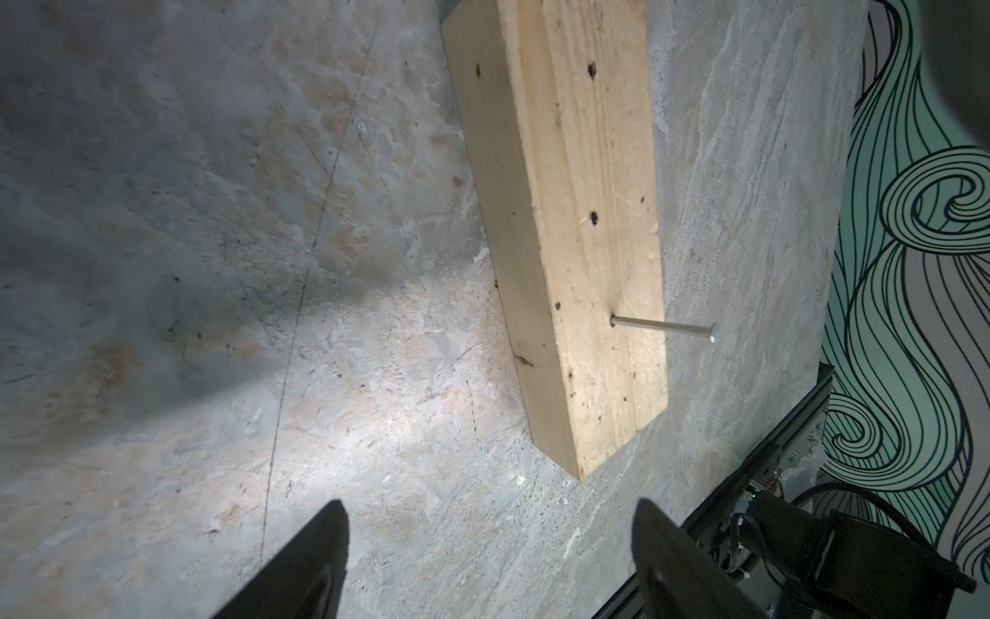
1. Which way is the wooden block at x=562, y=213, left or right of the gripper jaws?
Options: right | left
right
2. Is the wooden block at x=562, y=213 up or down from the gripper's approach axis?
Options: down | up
up
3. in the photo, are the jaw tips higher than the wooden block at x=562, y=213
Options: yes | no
no
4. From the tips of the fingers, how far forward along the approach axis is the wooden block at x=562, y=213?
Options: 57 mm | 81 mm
81 mm
